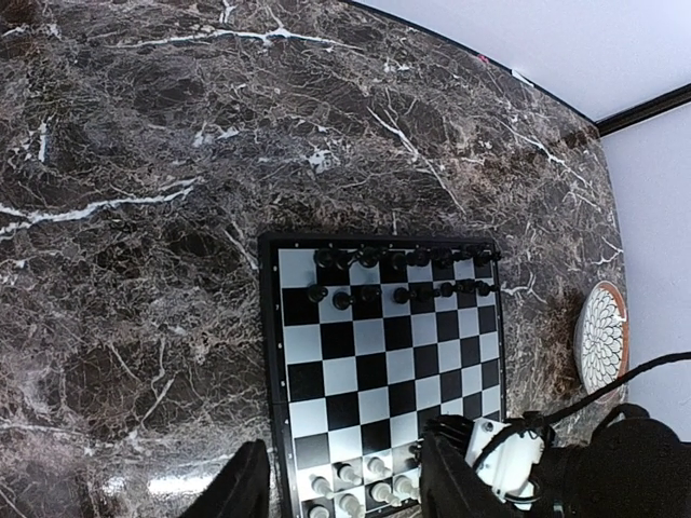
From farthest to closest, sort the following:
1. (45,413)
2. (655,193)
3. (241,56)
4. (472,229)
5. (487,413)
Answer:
1. (655,193)
2. (472,229)
3. (487,413)
4. (241,56)
5. (45,413)

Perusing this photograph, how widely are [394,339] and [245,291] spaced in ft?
0.47

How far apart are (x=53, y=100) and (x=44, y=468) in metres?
0.32

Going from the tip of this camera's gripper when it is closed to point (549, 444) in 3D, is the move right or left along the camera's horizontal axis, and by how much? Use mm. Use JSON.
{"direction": "right", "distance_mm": 162}

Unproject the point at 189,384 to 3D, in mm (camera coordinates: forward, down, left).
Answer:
(274, 101, 119)

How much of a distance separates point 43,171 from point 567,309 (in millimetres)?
686

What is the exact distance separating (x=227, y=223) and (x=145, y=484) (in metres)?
0.24

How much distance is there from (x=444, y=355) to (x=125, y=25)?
1.571 feet

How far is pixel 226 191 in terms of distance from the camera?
0.31 m

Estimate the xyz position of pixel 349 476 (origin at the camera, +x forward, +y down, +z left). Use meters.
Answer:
(0.295, 0.194, -0.012)

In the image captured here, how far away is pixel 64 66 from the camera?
25.6cm

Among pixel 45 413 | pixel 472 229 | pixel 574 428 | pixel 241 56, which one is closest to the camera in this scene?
pixel 45 413

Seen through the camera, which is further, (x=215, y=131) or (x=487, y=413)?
(x=487, y=413)

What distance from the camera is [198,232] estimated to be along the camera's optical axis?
297 millimetres

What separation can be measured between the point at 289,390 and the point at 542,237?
1.398ft

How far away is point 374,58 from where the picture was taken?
40.9cm

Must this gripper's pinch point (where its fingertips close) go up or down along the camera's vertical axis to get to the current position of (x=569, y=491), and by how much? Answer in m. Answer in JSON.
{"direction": "down", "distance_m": 0.095}

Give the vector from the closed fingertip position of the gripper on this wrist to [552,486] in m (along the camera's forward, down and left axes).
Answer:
(0.094, 0.096, -0.141)

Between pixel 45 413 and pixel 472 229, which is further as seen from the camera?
pixel 472 229

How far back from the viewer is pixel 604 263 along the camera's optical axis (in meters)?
0.58

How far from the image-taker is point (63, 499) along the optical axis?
8.13 inches

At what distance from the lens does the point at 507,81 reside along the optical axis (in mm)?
532

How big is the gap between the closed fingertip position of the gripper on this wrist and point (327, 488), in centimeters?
24.4

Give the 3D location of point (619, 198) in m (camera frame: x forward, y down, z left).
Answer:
(0.705, -0.150, -0.683)

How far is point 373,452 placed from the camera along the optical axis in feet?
1.03

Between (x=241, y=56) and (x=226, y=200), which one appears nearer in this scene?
(x=226, y=200)

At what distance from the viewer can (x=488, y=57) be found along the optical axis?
0.54 meters
